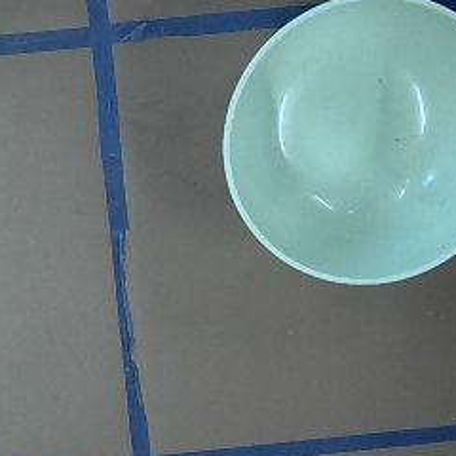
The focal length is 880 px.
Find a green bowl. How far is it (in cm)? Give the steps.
Pixel: (373, 133)
Edges: (294, 22), (450, 256)
Size in pixels = √((450 - 294)² + (256 - 22)²) = 281 px
Physical size ≈ 13.2 cm
Depth = focal length × physical size / size in pixels = 880 × 13.2 / 281 = 41.3 cm
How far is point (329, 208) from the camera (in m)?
0.45
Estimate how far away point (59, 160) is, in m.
0.46
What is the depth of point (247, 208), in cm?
41.0
